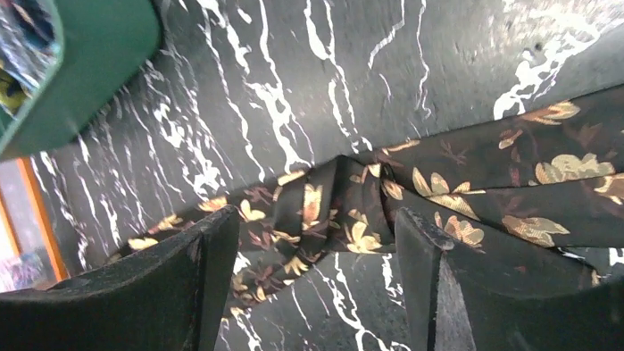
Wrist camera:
Give me the depth of the green divider tray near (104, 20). Tell me briefly. Roughly 27.7 cm from the viewpoint.
Sideways move to line up with the green divider tray, please. Tell me briefly. About 15.7 cm left.
